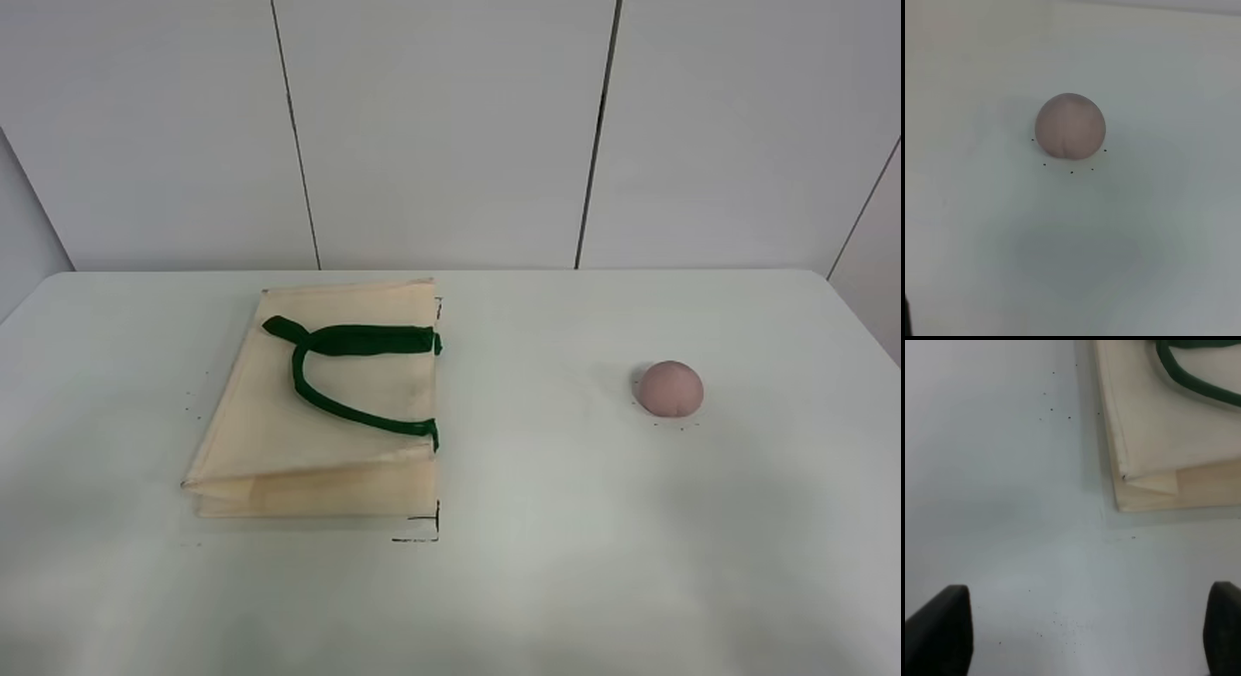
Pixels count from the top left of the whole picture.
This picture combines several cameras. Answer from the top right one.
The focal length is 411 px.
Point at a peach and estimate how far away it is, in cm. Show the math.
Location: (1071, 125)
Edges: (1035, 126), (1105, 126)
Size in pixels = 1105 - 1035 = 70 px
True size ~ 6.8 cm
Depth = focal length * true size / size in pixels = 411 * 6.8 / 70 = 39.9 cm
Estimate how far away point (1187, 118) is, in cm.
47.0
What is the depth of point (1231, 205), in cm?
39.5
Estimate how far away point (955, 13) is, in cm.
59.8
